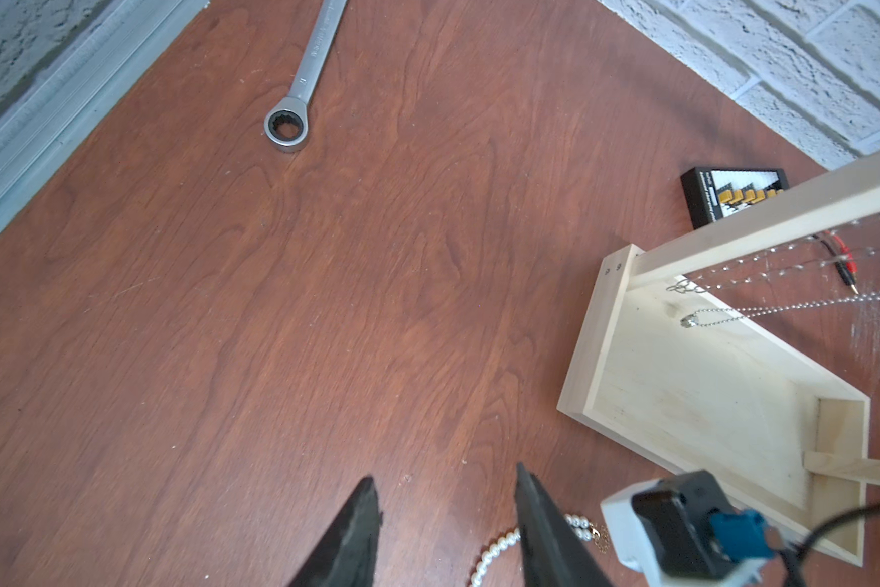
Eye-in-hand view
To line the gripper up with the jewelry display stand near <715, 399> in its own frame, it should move 26.4 centimetres to the right and 15.2 centimetres down.
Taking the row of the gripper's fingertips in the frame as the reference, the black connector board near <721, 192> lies above it.
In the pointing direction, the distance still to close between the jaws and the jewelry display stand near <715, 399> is 19.5 centimetres.
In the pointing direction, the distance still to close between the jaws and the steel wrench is 25.2 centimetres.
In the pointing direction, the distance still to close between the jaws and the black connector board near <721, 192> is 32.4 centimetres.
